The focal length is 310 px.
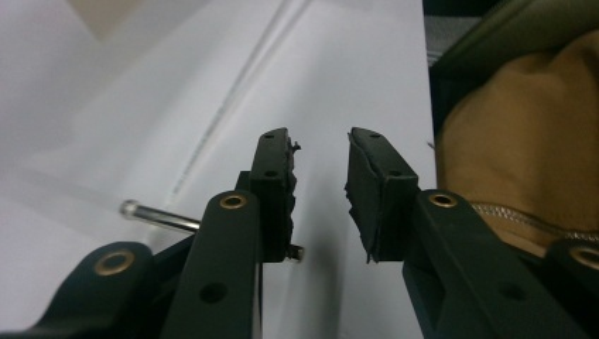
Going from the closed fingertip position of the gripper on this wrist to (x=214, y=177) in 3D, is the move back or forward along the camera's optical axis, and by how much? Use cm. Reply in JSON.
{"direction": "forward", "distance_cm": 3.5}

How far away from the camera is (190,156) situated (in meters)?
0.149

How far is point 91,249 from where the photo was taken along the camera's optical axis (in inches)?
4.81

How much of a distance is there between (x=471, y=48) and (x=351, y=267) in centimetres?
21.8

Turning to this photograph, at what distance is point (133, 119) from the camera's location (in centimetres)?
16.2

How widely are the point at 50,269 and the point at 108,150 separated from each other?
5.8 cm

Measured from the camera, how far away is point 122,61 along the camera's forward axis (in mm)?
187

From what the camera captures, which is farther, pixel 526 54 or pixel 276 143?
pixel 526 54

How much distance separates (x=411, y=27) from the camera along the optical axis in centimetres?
21.5

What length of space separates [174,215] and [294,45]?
13.3 cm

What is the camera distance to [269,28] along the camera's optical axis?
0.690 ft

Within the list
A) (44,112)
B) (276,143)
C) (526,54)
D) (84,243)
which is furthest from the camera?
(526,54)

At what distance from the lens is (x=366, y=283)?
0.118m

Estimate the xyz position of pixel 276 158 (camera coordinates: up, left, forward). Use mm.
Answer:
(3, 7, 91)

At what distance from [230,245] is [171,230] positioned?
0.237ft

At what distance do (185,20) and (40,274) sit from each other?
0.573ft

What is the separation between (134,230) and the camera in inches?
4.99

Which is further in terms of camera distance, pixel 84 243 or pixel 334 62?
pixel 334 62

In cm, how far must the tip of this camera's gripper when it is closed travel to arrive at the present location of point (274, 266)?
4.7

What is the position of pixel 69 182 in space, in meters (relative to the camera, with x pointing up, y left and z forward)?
(-0.006, 0.105, 0.139)

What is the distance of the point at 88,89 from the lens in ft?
0.565

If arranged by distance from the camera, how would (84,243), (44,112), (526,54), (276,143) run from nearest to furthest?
1. (276,143)
2. (84,243)
3. (44,112)
4. (526,54)

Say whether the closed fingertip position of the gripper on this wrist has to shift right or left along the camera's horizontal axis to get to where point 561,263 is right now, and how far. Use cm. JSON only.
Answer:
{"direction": "right", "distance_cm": 4.7}

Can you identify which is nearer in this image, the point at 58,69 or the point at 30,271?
the point at 30,271

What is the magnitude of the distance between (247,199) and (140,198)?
0.273 ft

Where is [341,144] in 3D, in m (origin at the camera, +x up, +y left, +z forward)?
(0.013, -0.021, 0.156)

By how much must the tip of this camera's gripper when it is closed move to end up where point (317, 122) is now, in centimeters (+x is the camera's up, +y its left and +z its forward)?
(2.1, -0.5, 5.7)
